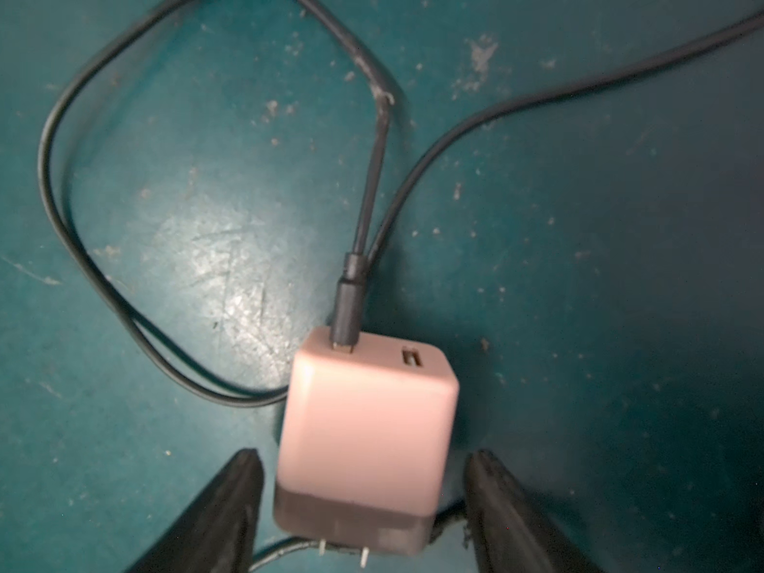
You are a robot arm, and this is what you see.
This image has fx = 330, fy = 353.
the depth at the pink plug adapter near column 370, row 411 in millimeters? ~76 mm
Sideways and up-down adjustment to point the claw at the pink plug adapter in millimeters? 3 mm right and 29 mm up
